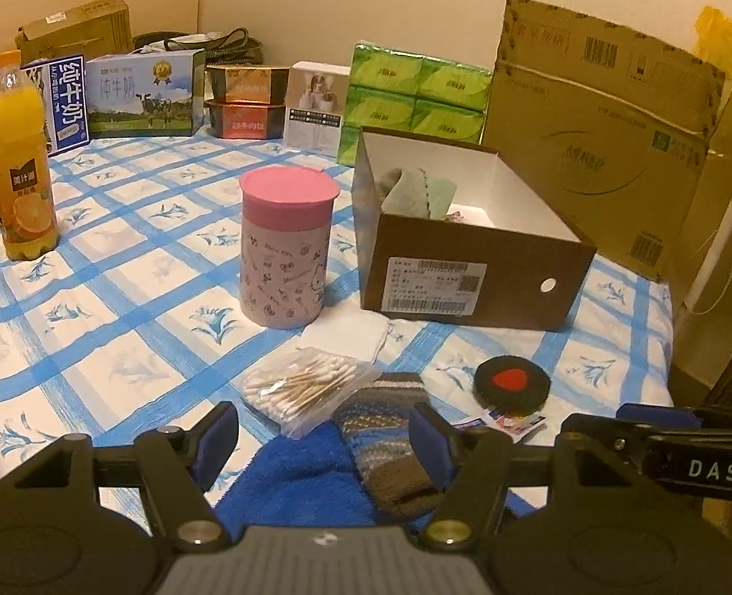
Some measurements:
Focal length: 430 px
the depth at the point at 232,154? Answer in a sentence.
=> The point at 232,154 sits 31.4 inches from the camera.
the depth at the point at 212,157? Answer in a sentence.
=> The point at 212,157 sits 30.5 inches from the camera.
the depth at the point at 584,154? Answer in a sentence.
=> The point at 584,154 sits 24.8 inches from the camera.
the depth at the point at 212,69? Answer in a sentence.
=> The point at 212,69 sits 31.6 inches from the camera.
